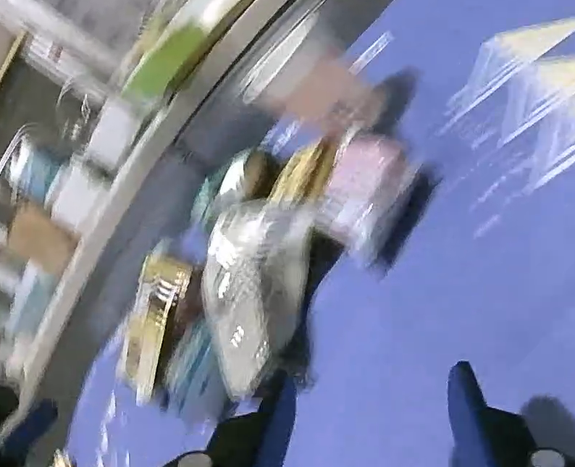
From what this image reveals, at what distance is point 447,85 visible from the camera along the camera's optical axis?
0.854 ft

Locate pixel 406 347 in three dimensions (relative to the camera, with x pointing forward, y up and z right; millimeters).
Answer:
(181, -49, 50)

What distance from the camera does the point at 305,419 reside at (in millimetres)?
214

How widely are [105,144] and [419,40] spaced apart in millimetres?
1144

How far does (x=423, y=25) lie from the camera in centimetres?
34.3

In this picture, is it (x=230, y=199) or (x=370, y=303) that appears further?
(x=230, y=199)

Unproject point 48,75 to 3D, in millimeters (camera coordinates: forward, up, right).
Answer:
(1226, 511, -792)

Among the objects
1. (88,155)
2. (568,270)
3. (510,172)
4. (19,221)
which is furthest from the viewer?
(19,221)

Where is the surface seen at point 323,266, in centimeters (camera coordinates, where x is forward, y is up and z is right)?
(27.1, -2.0, 2.2)

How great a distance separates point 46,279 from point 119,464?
1.184 metres

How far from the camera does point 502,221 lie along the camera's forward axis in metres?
0.169

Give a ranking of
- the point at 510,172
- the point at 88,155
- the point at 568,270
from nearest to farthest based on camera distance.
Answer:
the point at 568,270 → the point at 510,172 → the point at 88,155

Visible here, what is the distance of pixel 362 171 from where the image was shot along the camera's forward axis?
234 mm

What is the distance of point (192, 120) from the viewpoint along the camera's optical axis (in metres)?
0.761

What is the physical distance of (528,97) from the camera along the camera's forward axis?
7.55 inches

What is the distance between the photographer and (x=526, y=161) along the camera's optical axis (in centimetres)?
17.3

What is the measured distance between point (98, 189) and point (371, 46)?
1.043 m

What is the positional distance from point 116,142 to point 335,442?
1.256 meters

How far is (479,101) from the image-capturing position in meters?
0.224

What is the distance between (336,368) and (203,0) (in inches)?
46.41

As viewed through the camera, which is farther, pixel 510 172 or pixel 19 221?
pixel 19 221

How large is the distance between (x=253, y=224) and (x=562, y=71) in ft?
0.659
